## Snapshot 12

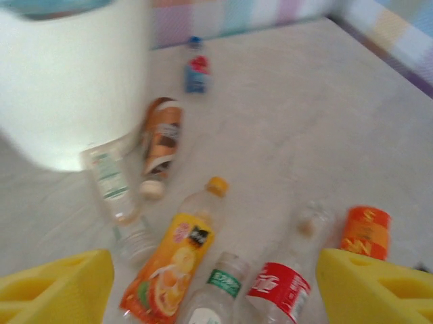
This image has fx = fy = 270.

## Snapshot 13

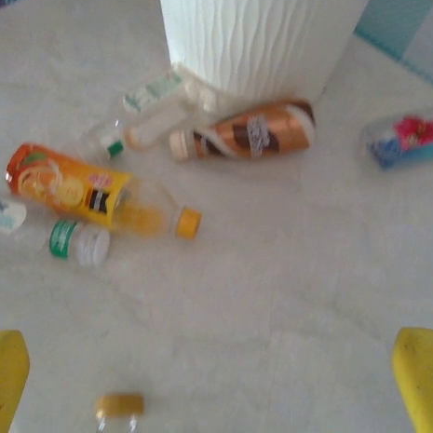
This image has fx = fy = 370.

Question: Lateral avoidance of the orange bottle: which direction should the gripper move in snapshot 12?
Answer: Left.

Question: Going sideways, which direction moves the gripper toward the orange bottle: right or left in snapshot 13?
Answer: Left.

